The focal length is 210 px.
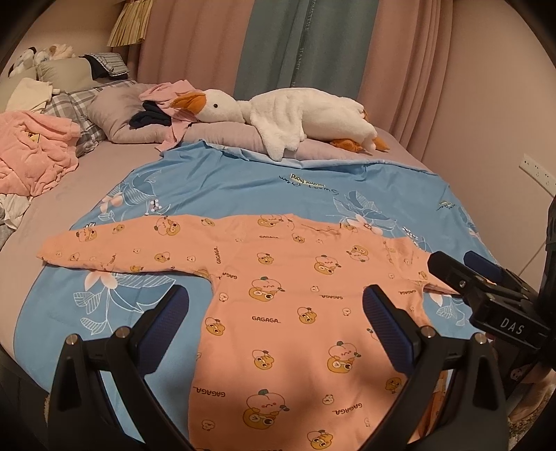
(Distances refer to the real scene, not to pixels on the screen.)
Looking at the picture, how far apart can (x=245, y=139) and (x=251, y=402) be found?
2.248ft

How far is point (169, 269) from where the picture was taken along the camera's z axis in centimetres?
27.1

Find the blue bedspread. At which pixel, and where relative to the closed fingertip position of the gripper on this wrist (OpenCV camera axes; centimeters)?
[312,180], offset (9.7, -16.8, 47.0)

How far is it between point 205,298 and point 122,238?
0.624ft

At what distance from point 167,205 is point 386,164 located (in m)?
0.711

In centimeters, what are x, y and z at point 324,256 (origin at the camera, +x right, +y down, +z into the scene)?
(7.7, 5.1, 35.6)

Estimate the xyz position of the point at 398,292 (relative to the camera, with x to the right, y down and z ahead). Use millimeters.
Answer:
(207, 114, 318)

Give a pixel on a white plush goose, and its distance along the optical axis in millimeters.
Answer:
(295, 115), 648 millimeters

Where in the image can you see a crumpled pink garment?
(31,149)

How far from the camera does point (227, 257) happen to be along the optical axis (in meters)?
0.318

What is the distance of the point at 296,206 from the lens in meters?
0.475

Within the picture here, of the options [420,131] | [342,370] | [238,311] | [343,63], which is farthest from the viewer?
[420,131]

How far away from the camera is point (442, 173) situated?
4.089ft

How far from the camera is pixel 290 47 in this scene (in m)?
0.989

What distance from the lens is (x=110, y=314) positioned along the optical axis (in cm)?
19.4

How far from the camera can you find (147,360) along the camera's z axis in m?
0.061

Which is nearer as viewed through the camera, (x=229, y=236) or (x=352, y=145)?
(x=229, y=236)

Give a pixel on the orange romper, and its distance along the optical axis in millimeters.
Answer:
(278,312), 259 millimeters

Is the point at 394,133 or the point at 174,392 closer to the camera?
the point at 174,392

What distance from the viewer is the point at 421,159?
141.1 centimetres

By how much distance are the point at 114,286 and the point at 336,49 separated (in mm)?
1578
